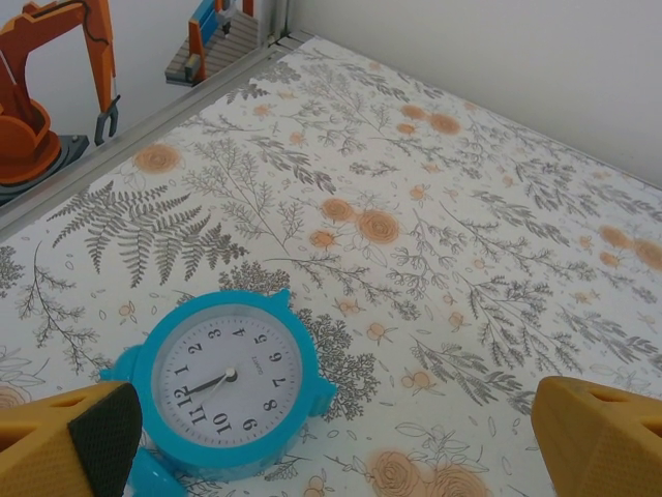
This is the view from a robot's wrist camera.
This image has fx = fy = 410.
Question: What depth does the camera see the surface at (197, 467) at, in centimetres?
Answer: 21.1

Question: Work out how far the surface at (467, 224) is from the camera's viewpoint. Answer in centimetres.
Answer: 39.9

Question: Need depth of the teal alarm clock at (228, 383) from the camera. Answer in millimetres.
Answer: 245

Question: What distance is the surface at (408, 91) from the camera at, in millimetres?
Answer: 530

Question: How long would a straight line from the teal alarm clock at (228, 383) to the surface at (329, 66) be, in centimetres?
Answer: 43.6

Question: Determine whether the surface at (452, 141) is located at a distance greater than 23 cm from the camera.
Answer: Yes

